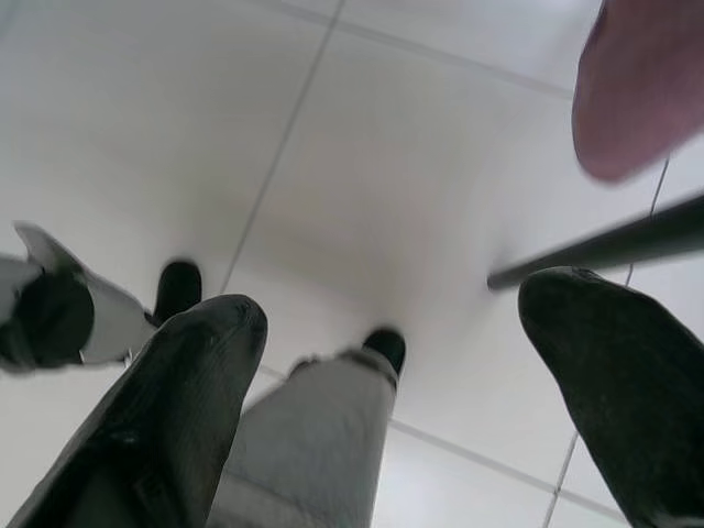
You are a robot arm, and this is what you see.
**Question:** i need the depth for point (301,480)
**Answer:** 14.0 cm.

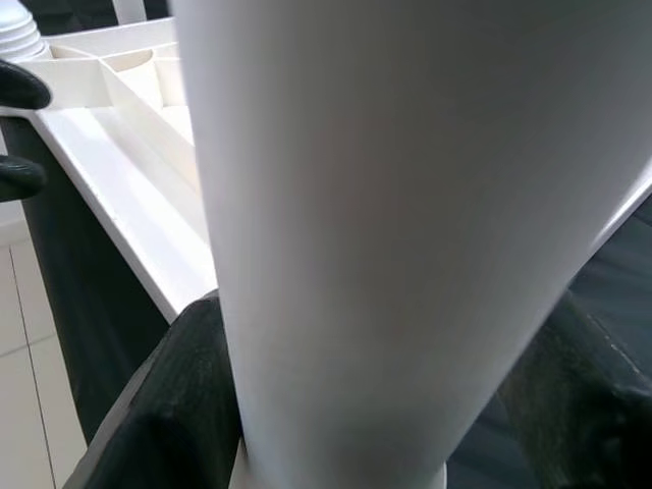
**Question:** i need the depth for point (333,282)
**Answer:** 6.4 cm.

